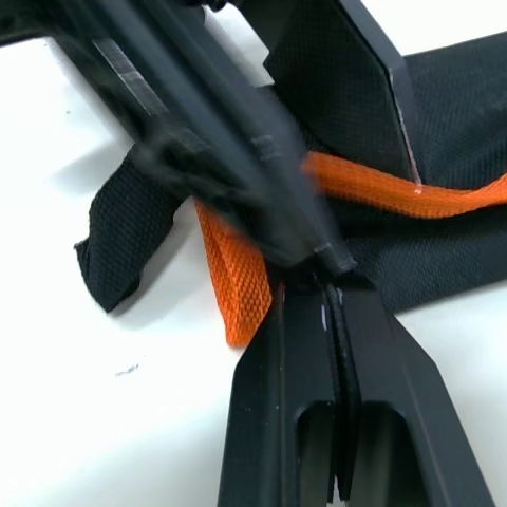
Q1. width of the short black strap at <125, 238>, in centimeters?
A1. about 1.8 centimeters

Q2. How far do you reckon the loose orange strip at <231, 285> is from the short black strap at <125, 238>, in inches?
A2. about 1.2 inches

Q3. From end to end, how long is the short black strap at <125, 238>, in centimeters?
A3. about 3.1 centimeters

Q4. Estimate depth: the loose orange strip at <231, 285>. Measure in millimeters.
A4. about 100 millimeters

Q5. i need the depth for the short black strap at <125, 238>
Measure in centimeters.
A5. about 10.4 centimeters

